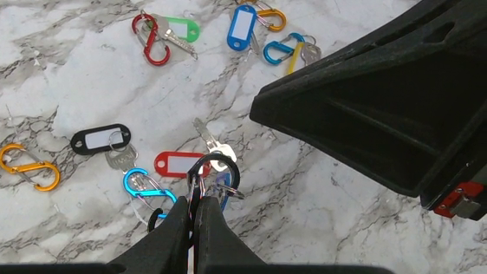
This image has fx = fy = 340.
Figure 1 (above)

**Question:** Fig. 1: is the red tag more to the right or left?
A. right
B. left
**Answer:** B.

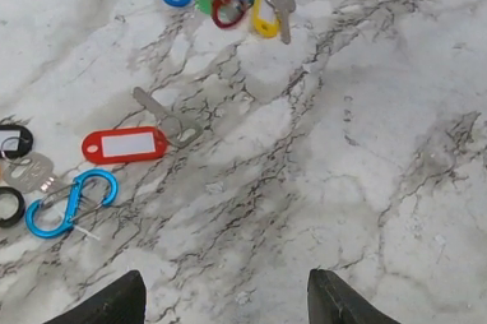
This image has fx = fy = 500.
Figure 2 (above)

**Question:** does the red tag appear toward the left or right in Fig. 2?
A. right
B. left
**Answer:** B.

